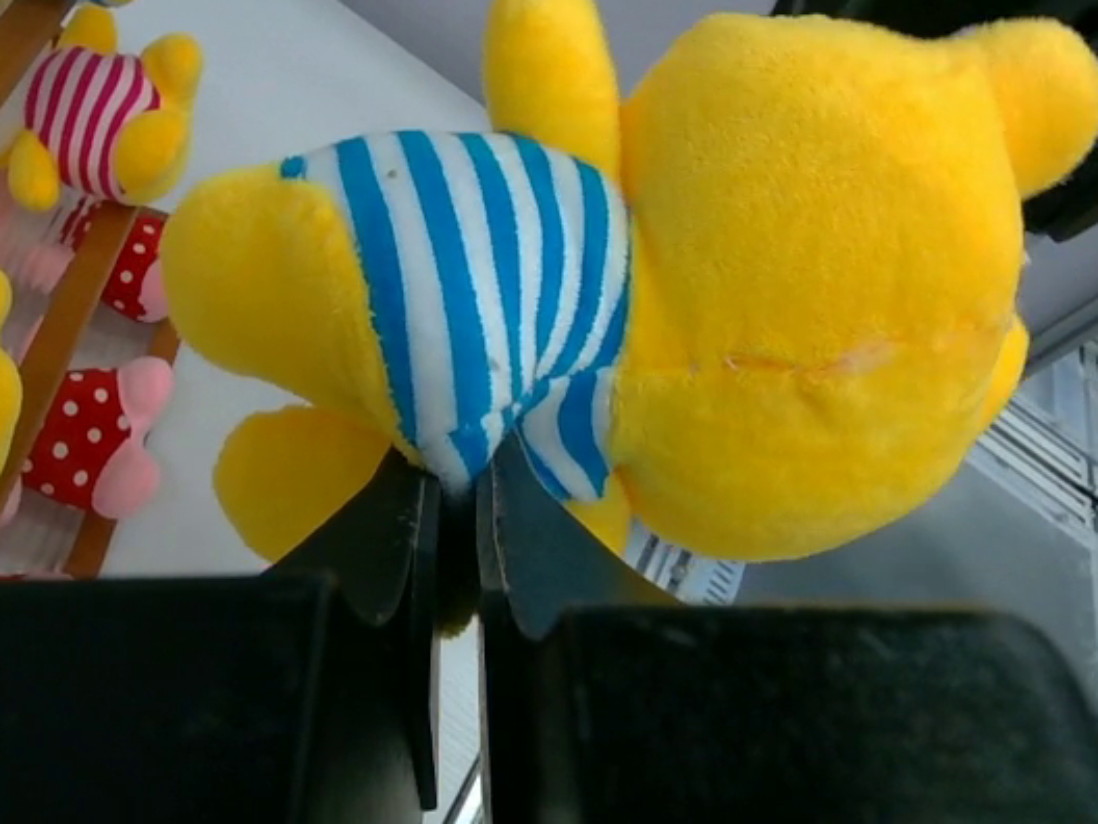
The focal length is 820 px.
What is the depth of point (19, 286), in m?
0.45
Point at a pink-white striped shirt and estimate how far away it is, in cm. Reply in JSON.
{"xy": [84, 92], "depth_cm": 44.0}
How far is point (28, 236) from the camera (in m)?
0.46
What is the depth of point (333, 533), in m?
0.09
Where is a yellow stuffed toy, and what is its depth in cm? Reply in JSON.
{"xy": [726, 288], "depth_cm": 13.7}
